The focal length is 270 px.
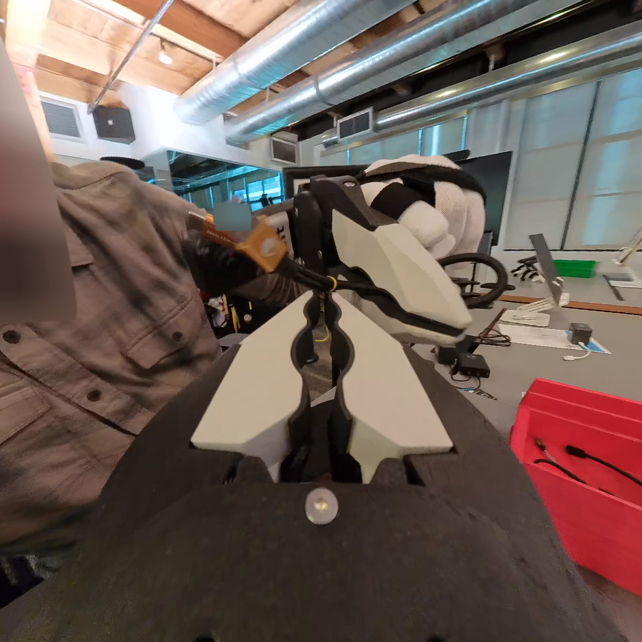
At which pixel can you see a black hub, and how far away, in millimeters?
(472, 365), 742 millimeters

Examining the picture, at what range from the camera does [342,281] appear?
148 millimetres

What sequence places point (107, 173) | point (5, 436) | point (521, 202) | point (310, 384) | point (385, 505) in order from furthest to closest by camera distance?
point (521, 202)
point (310, 384)
point (107, 173)
point (5, 436)
point (385, 505)

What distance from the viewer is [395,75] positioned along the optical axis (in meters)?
2.903

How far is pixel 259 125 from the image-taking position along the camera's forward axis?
4129mm

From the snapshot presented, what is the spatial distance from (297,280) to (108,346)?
29.7cm

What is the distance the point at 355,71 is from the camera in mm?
2936

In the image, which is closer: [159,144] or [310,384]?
[310,384]

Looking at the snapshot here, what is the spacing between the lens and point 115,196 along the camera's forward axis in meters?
0.338

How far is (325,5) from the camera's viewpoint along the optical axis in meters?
2.231

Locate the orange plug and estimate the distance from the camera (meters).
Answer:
[263, 248], 0.115 meters

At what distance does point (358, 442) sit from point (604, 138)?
206.28 inches

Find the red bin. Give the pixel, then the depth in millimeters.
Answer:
(574, 462), 382 millimeters

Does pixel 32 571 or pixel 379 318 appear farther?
pixel 32 571

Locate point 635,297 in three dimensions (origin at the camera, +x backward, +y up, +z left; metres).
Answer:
(-1.357, 0.120, -1.584)

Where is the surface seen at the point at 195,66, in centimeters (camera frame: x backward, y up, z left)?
(-374.9, 353.9, 174.8)

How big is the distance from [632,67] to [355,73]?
3094mm

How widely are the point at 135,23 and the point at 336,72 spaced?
2237 millimetres

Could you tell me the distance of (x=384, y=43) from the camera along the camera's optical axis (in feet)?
8.787

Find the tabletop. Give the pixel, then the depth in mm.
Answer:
[541,367], 774 mm

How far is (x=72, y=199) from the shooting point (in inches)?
12.09
